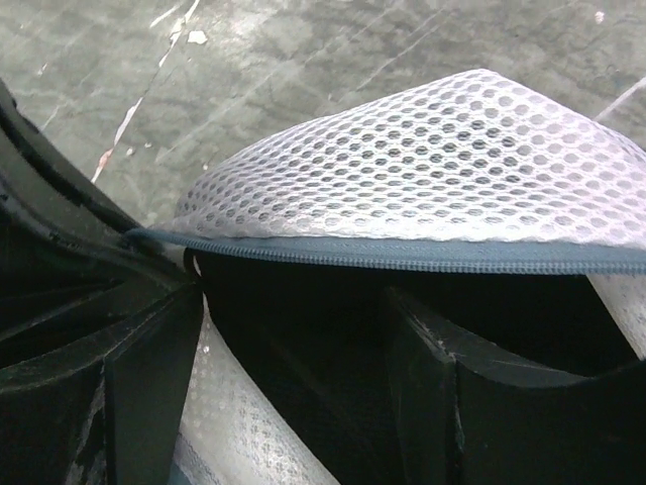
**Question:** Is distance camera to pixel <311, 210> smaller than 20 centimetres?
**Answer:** Yep.

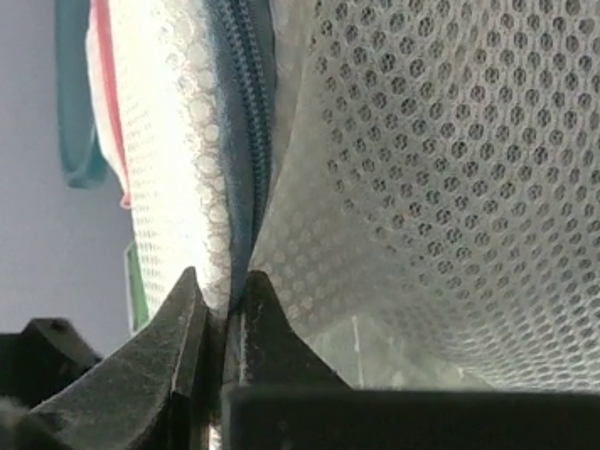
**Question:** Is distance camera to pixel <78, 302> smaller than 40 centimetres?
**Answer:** Nope.

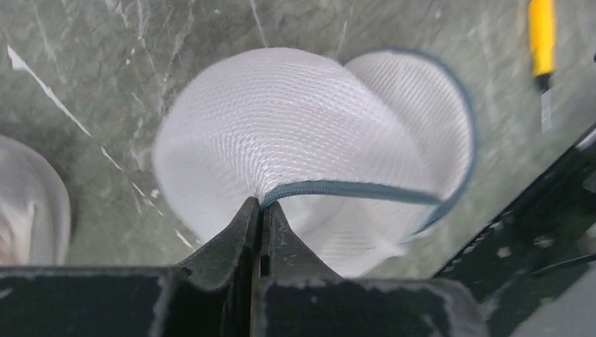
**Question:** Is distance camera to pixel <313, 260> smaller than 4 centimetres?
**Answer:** Nope.

